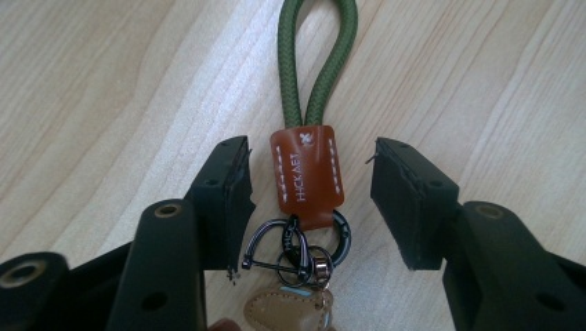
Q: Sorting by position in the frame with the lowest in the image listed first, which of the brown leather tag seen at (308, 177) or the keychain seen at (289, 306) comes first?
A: the keychain
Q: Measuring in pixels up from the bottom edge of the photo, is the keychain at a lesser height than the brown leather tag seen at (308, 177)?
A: yes
